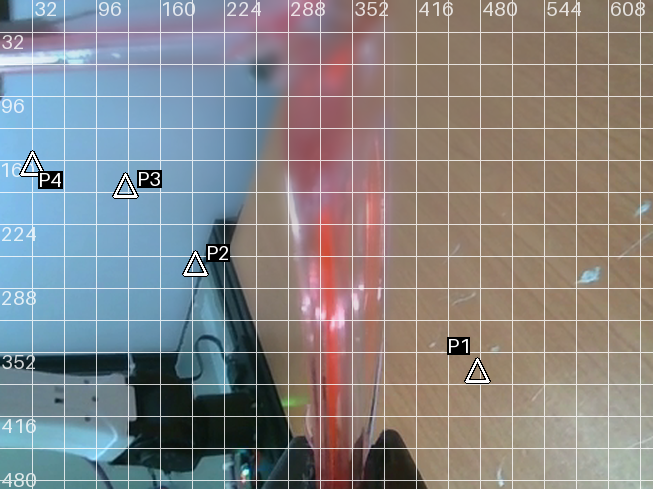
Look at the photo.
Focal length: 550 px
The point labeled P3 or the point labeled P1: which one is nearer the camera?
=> The point labeled P1
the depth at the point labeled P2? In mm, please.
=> ~819 mm
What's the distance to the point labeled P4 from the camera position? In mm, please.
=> ~647 mm
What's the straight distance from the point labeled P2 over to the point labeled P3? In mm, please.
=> ~167 mm
